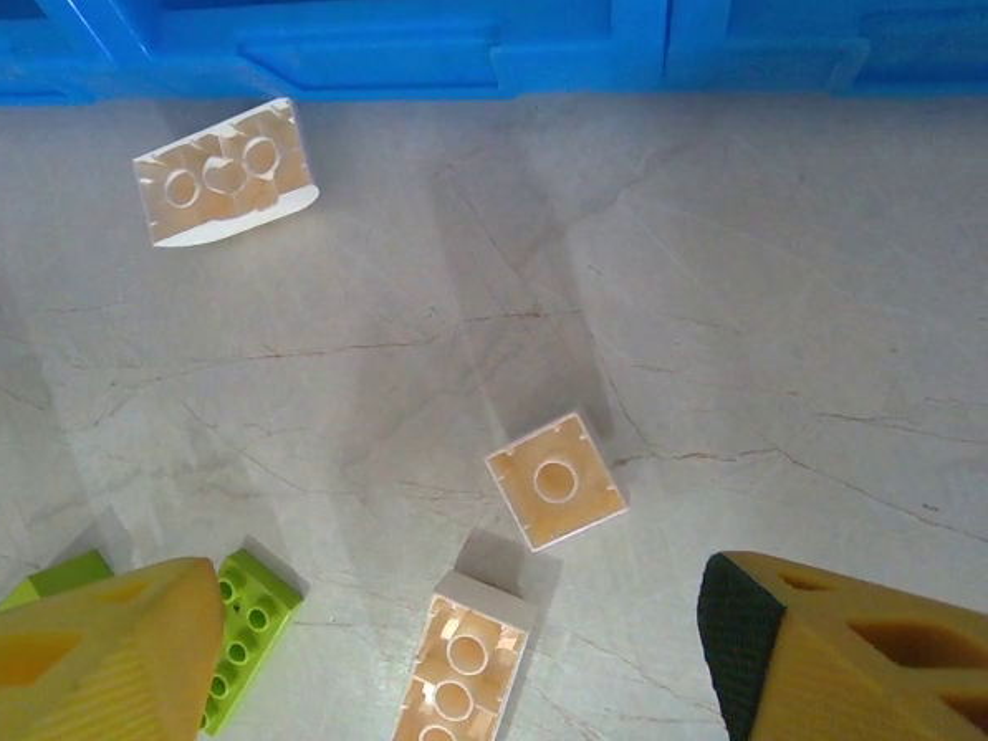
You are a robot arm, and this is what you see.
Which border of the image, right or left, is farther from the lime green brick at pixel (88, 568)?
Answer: right
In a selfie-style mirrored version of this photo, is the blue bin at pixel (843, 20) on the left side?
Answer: yes
